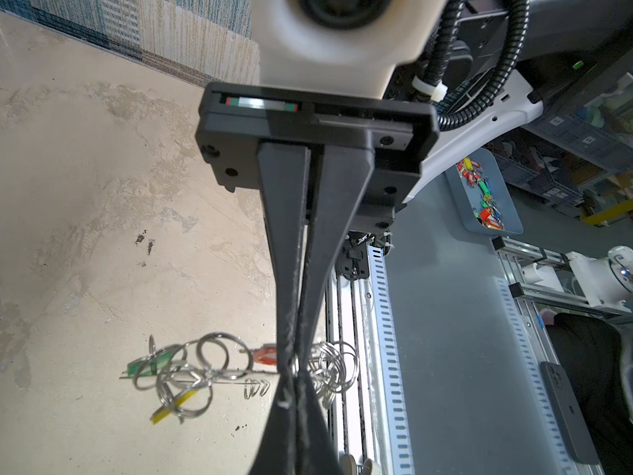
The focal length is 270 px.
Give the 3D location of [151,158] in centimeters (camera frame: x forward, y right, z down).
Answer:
(43.8, -28.9, -12.8)

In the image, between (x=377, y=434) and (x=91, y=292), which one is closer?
(x=91, y=292)

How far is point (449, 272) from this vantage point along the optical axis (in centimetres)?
65.5

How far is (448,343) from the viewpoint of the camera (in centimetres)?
56.1

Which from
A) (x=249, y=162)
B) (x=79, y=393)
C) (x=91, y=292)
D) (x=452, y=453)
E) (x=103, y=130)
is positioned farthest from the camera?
(x=452, y=453)

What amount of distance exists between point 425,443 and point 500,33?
51.2 centimetres

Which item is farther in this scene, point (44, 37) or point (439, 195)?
point (439, 195)

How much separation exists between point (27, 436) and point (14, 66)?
530mm

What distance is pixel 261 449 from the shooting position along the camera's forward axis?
2.49 inches

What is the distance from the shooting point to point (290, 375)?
0.298 feet

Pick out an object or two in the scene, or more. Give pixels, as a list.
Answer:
- red tag (264, 356)
- yellow tag (171, 407)
- green tag (148, 367)

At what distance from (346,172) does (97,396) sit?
37.5 centimetres

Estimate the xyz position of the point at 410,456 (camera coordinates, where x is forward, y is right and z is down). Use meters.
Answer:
(0.432, 0.141, 0.313)

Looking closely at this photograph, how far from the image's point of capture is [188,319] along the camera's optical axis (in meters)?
0.364

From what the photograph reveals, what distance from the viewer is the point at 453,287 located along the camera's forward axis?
2.092 feet

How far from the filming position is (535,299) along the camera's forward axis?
0.740 meters

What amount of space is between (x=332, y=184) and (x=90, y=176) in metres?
0.456

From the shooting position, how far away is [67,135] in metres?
0.389
